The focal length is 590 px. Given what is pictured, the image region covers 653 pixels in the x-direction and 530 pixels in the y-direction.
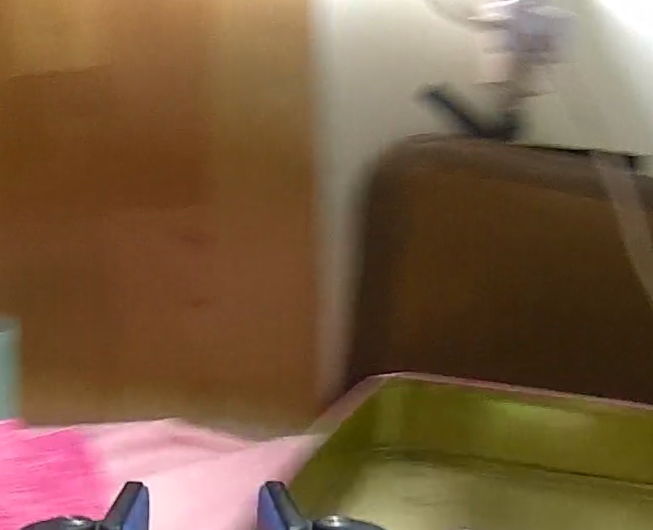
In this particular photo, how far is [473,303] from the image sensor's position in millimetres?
486

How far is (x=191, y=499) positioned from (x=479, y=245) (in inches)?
11.75

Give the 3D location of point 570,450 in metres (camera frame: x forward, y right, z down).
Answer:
(0.406, 0.189, 0.129)

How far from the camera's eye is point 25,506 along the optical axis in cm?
25.8

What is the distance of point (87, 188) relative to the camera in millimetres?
469

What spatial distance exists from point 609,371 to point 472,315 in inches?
5.89

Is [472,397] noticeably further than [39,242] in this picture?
No

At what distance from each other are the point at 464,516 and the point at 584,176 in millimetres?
303

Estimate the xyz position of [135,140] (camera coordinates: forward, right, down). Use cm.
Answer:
(46.4, -15.2, -10.5)

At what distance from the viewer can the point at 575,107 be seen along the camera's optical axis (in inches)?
19.73

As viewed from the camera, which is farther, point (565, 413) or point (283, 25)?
point (283, 25)

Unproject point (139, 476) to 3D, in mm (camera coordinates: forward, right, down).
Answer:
(373, -125, 144)

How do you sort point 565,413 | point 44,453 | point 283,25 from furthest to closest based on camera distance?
1. point 283,25
2. point 565,413
3. point 44,453

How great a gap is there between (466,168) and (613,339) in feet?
0.666

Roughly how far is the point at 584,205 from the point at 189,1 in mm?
371

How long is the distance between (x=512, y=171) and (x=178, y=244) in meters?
0.284

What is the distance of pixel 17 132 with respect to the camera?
18.11 inches

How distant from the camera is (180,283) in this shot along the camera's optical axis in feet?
1.597

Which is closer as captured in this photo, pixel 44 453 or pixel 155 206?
pixel 44 453

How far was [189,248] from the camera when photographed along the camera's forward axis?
48.1cm

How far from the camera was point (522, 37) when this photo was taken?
42.6 cm

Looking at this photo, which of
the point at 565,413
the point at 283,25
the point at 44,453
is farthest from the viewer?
the point at 283,25

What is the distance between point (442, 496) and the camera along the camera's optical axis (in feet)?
1.255
